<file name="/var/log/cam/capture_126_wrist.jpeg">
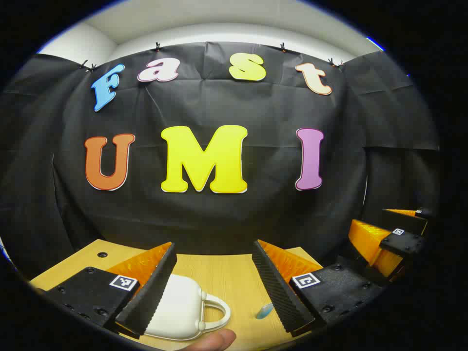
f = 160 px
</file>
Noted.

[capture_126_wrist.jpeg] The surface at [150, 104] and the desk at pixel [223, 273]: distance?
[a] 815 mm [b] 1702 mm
[a] 815 mm
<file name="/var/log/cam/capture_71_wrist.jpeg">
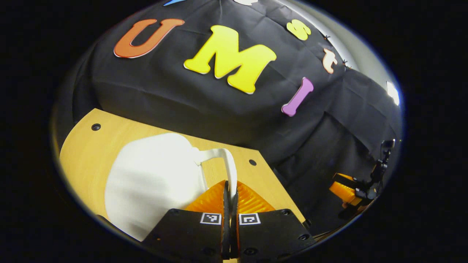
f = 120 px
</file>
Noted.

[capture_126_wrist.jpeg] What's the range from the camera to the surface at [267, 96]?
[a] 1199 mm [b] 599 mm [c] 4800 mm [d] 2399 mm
[b] 599 mm
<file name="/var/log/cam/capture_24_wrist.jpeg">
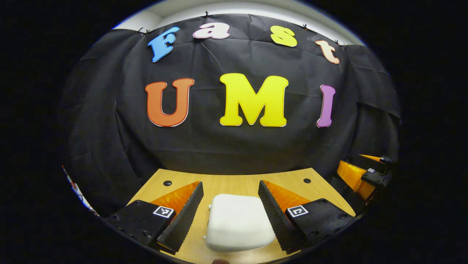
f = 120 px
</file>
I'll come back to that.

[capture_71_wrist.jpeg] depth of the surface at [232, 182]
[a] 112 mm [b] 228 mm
[a] 112 mm
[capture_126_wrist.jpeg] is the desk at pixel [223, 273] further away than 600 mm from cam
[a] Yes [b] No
[b] No
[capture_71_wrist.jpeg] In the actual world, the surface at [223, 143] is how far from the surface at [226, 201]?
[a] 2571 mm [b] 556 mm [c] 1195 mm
[b] 556 mm
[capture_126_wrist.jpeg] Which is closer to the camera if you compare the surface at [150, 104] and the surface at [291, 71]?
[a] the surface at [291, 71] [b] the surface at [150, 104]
[b] the surface at [150, 104]
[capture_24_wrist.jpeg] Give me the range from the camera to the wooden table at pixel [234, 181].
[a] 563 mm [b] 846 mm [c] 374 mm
[a] 563 mm
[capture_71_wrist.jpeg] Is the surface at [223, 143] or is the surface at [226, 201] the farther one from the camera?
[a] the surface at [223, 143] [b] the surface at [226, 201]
[a] the surface at [223, 143]
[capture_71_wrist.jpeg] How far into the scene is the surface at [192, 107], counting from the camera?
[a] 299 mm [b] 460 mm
[b] 460 mm
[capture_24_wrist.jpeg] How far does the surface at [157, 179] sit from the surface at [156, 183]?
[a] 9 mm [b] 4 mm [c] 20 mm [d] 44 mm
[d] 44 mm
